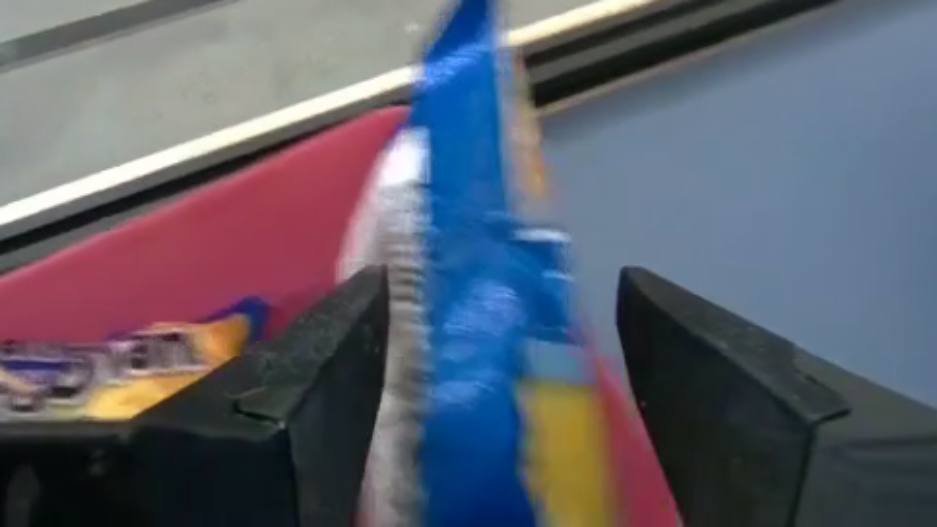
Q: Give the fingertip-relative position of the blue-and-yellow noodle packet near column 472, row 276, gripper frame. Measure in cm. A rough figure will do.
A: 1 cm left; 1 cm up; 1 cm back
